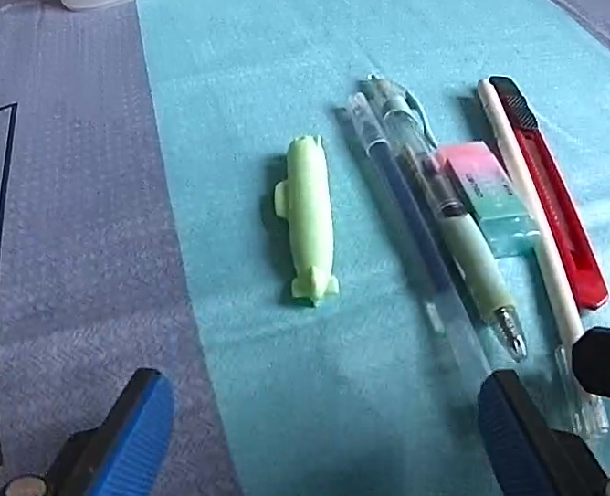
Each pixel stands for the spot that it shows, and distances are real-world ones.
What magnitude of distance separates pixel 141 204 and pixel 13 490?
12.2 cm

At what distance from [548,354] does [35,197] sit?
0.179 meters

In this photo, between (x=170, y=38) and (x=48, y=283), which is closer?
(x=48, y=283)

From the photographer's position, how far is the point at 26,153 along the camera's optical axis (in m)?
0.201

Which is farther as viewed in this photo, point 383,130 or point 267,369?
point 383,130

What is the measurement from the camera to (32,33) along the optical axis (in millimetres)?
262

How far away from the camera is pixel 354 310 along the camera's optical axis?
16.1 cm

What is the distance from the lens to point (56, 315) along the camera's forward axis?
0.155m

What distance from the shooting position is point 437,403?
0.469ft

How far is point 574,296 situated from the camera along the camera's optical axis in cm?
16.2

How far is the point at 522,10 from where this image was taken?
0.973 ft

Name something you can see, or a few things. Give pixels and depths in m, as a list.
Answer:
- teal-grey tablecloth [39, 279]: 0.163 m

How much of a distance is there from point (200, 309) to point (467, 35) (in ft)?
0.673

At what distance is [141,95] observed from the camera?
8.90 inches

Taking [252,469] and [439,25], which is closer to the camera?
[252,469]

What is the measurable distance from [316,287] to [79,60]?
0.175m

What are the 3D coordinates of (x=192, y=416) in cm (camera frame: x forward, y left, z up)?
(13.9, 2.9, -4.3)

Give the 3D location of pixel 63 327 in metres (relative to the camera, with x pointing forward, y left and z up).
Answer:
(0.152, 0.070, -0.023)
